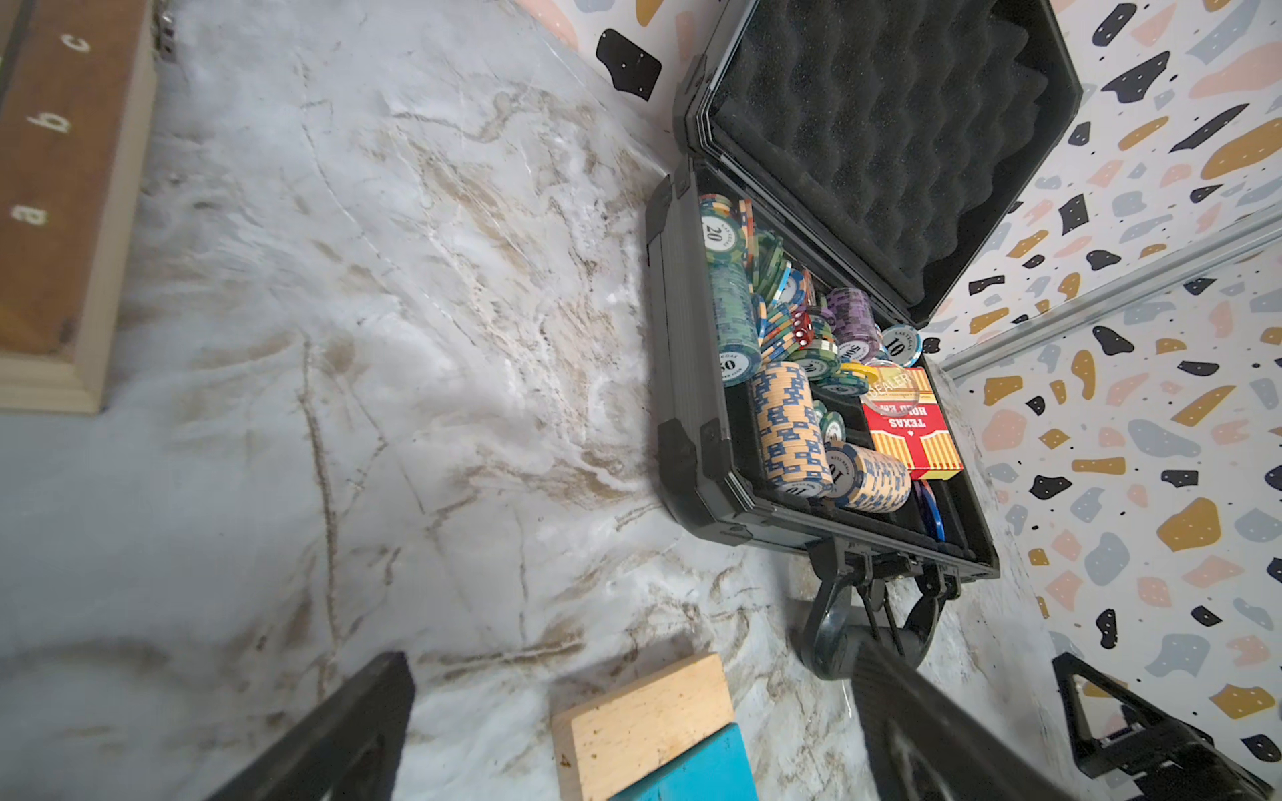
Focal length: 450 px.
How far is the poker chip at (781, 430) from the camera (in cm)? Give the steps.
True size ~ 3.3 cm
Edge pixels: (758, 435), (820, 424)
Size in pixels = sqrt((820 - 758)**2 + (435 - 424)**2) = 63 px
Depth = focal length * true size / size in pixels = 450 * 3.3 / 63 = 23.6 cm
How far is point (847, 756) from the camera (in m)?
0.240
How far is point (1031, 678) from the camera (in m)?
0.450
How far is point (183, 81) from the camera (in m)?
0.154
